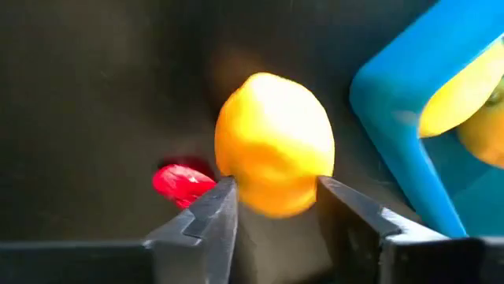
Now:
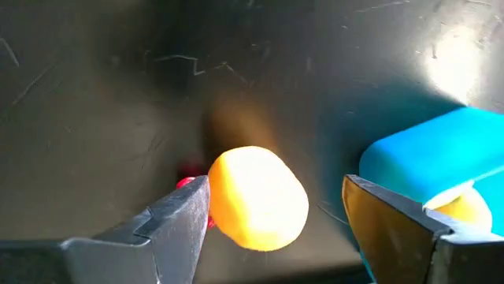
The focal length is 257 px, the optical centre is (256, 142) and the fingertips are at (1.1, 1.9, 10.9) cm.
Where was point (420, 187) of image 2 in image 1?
[410, 98]
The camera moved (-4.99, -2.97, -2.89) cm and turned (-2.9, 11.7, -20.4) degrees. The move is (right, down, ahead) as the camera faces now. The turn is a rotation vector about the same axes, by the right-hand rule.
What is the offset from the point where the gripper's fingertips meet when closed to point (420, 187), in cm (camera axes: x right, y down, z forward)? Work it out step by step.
Match in image 1: (410, 98)
Lens distortion: small
With the camera's turn undone = (410, 98) rotated by (2.9, -11.7, 20.4) degrees = (354, 132)
Parallax in x = 354 - 420 = -66 px
Pixels from centre = 354 - 256 = 98 px
Depth = (focal length * move right - pixels from centre * move ahead) / parallax = (257 * (-4.99) - 98 * (-2.89)) / (-66) = (-1282.43 - (-283.22)) / (-66) = -999.21 / (-66) = 15.1 cm
Right of the camera = (x - centre x) * depth / focal length = (420 - 256) * 15.1 / 257 = 9.6 cm
Down from the camera = (y - centre y) * depth / focal length = (187 - 142) * 15.1 / 257 = 2.6 cm
From the fingertips = (right, down, depth) - fingertips = (9.6, 2.6, 15.1) - (1.1, 1.9, 10.9) = (8.5, 0.7, 4.2) cm
Would closing now pinch that exact spot? no
